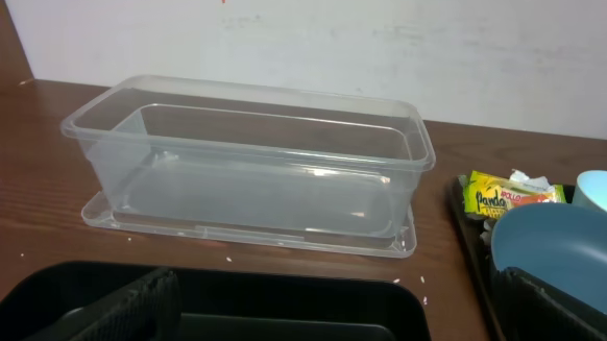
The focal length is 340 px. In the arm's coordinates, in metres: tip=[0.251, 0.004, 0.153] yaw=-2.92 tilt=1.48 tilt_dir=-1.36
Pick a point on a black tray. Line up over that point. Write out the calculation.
Black tray: pixel (248, 312)
Where the gripper would land: below the picture
Gap right in the picture ~ -0.048 m
Gap up in the picture ~ 0.096 m
Picture right, in the arm's axes = (cos(yaw), sin(yaw)) = (cos(-2.92), sin(-2.92)) = (-0.976, -0.220)
Picture up, in the arm's axes = (-sin(yaw), cos(yaw)) = (0.220, -0.976)
Move = gap right * picture right + gap up * picture up = -0.048 * (-0.976, -0.220) + 0.096 * (0.220, -0.976) = (0.068, -0.083) m
New position = tip + move = (0.251, 0.004) + (0.068, -0.083) = (0.319, -0.079) m
Length of the move = sqrt(0.068**2 + (-0.083)**2) = 0.107 m
Lined up before the move (within 0.02 m)? 0.107 >= 0.02, so no
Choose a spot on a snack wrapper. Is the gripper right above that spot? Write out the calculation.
Snack wrapper: pixel (494, 193)
Where the gripper would land: below the picture
Gap right in the picture ~ 0.178 m
Gap up in the picture ~ 0.221 m
Picture right, in the arm's axes = (cos(yaw), sin(yaw)) = (cos(-2.92), sin(-2.92)) = (-0.976, -0.220)
Picture up, in the arm's axes = (-sin(yaw), cos(yaw)) = (0.220, -0.976)
Move = gap right * picture right + gap up * picture up = 0.178 * (-0.976, -0.220) + 0.221 * (0.220, -0.976) = (-0.125, -0.255) m
New position = tip + move = (0.251, 0.004) + (-0.125, -0.255) = (0.126, -0.251) m
Length of the move = sqrt((-0.125)**2 + (-0.255)**2) = 0.284 m
Lined up (within 0.02 m)? 0.284 >= 0.02, so no
